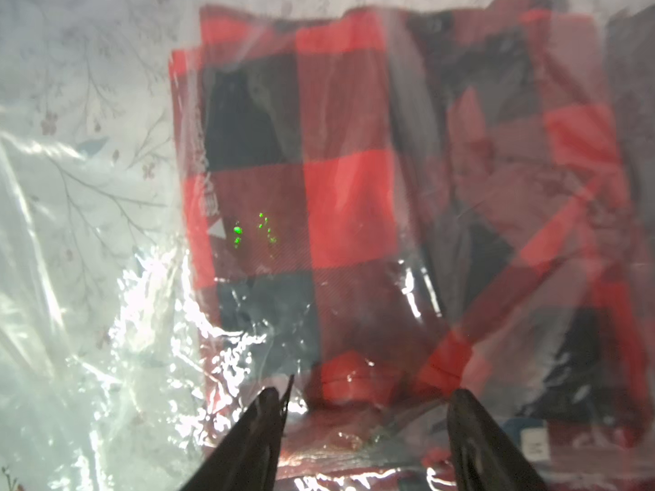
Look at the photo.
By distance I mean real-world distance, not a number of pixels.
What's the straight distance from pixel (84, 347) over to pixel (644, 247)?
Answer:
Roughly 12.6 in.
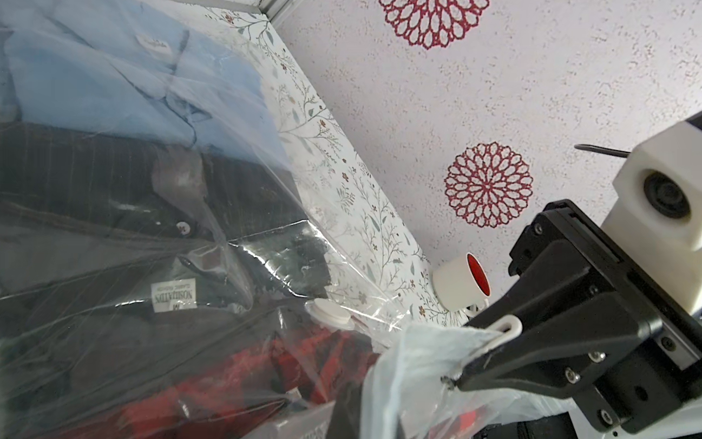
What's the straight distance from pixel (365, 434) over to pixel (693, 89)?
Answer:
Roughly 29.6 in.
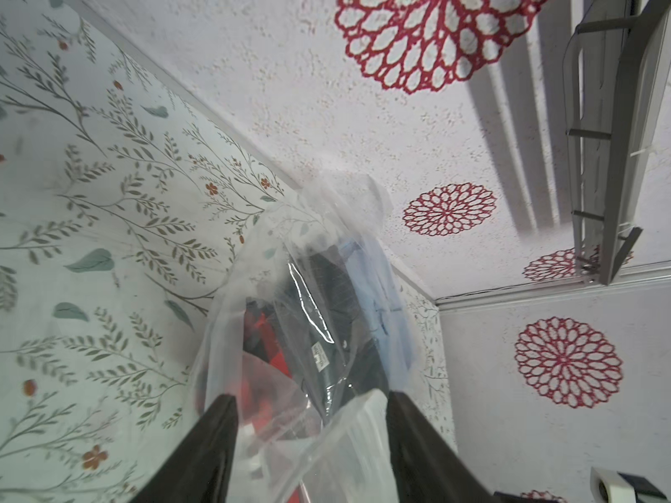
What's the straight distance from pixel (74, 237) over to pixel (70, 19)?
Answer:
Roughly 7.5 in.
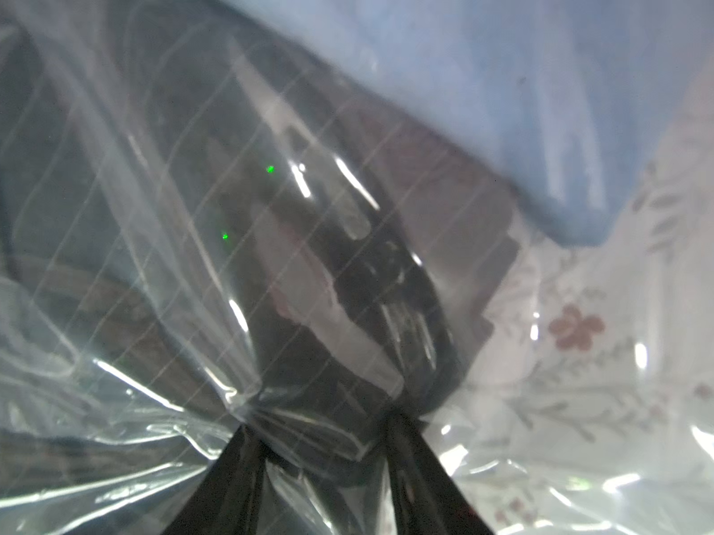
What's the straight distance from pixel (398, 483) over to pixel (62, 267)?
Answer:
Roughly 4.3 in.
